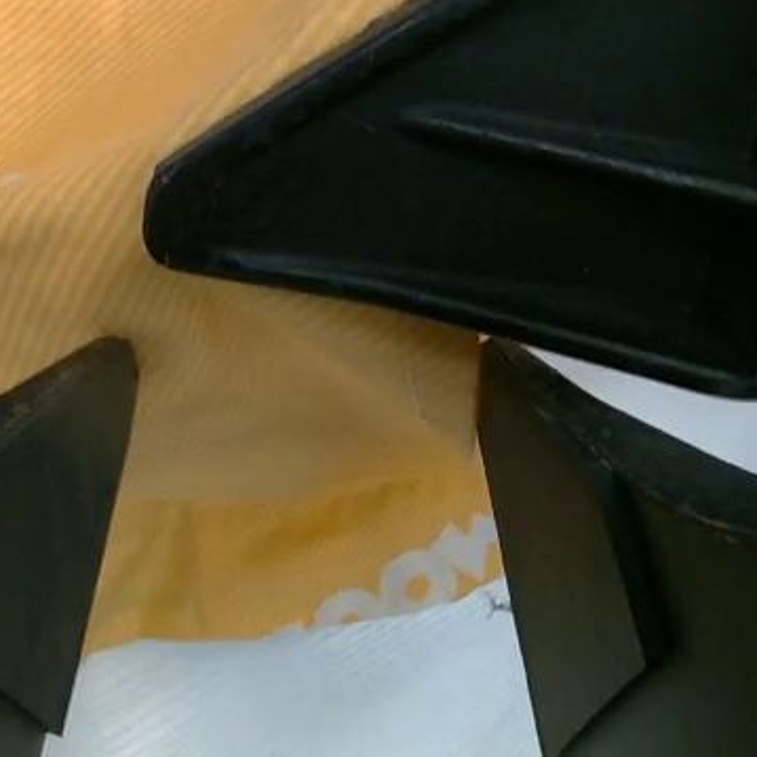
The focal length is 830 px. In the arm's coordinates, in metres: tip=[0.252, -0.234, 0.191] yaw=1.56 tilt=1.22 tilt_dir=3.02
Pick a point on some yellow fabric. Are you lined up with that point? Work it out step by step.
Yellow fabric: pixel (32, 22)
Going straight down, the gripper lands at: (298, 352)
Offset right in the image ≈ -0.055 m
Offset up in the image ≈ 0.079 m
Image right, in the arm's axes = (cos(yaw), sin(yaw)) = (cos(1.56), sin(1.56)) = (0.011, 1.000)
Image up, in the arm's axes = (-sin(yaw), cos(yaw)) = (-1.000, 0.011)
Move = offset right × image right + offset up × image up = -0.055 × (0.011, 1.000) + 0.079 × (-1.000, 0.011) = (-0.080, -0.054) m
Goal = tip + move = (0.252, -0.234) + (-0.080, -0.054) = (0.172, -0.288) m
Distance to move = √((-0.080)² + (-0.054)²) = 0.097 m
Lined up (within 0.02 m)? 0.097 ≥ 0.02, so no
